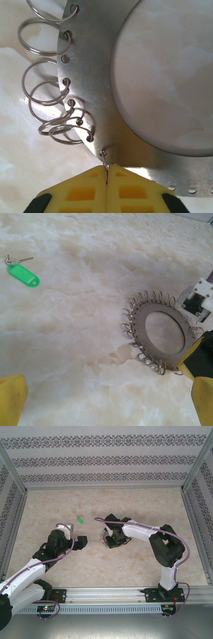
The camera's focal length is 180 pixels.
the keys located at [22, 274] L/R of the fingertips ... left
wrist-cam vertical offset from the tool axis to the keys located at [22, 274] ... up 0.8 inches
